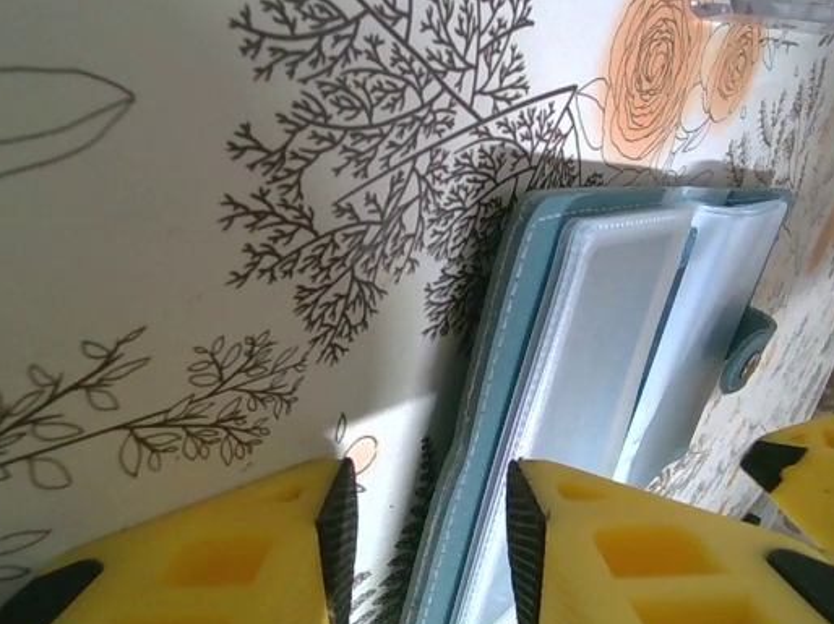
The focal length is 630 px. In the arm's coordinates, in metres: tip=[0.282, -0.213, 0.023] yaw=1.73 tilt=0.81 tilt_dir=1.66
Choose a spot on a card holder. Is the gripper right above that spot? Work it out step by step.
Card holder: pixel (529, 357)
Spot straight below the gripper: (382, 450)
Gap right in the picture ≈ 0.024 m
Gap up in the picture ≈ 0.010 m
Picture right, in the arm's axes = (cos(yaw), sin(yaw)) = (cos(1.73), sin(1.73)) = (-0.159, 0.987)
Picture up, in the arm's axes = (-sin(yaw), cos(yaw)) = (-0.987, -0.159)
Move = gap right * picture right + gap up * picture up = 0.024 * (-0.159, 0.987) + 0.010 * (-0.987, -0.159) = (-0.014, 0.022) m
New position = tip + move = (0.282, -0.213) + (-0.014, 0.022) = (0.268, -0.191) m
Length of the move = sqrt((-0.014)^2 + 0.022^2) = 0.026 m
Lined up (within 0.02 m)? 0.026 >= 0.02, so no
